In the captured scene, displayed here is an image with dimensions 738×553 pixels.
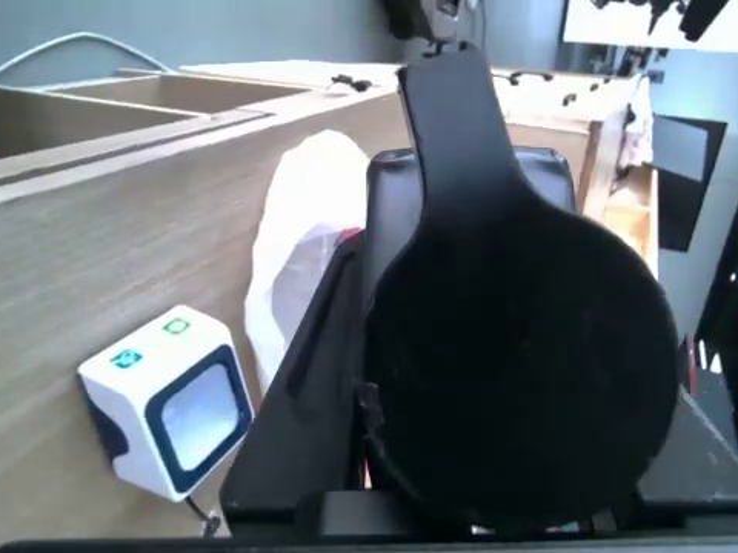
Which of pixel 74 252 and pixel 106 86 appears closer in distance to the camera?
pixel 74 252

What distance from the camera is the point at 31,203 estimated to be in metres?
0.31

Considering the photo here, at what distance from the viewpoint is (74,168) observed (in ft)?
1.22

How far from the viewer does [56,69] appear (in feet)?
3.22

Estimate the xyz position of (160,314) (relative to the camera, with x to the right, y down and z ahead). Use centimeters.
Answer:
(-16.6, 3.0, 41.4)

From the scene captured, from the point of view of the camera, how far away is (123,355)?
0.37 meters

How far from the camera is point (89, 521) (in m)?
0.40

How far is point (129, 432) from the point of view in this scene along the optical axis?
359mm

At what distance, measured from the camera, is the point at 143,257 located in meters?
0.39

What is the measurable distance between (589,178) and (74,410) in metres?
0.75

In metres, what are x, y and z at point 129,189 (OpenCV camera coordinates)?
(-0.167, -0.061, 0.363)

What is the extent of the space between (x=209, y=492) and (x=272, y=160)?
0.34 m

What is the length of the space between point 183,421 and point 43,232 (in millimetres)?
159

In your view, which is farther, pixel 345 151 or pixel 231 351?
pixel 345 151

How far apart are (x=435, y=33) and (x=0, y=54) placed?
59.47 inches

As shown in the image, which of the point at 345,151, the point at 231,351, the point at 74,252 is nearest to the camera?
the point at 74,252

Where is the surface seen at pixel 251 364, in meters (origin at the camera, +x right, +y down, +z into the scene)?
(-0.121, 0.092, 0.532)

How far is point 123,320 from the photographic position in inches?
15.14

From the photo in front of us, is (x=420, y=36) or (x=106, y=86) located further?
(x=420, y=36)

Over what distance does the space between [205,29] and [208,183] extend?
3.373 feet

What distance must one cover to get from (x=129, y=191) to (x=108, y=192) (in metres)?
0.02

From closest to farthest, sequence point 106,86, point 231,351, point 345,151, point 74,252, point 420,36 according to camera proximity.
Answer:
point 74,252 → point 231,351 → point 345,151 → point 106,86 → point 420,36

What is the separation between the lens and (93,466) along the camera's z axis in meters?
0.39
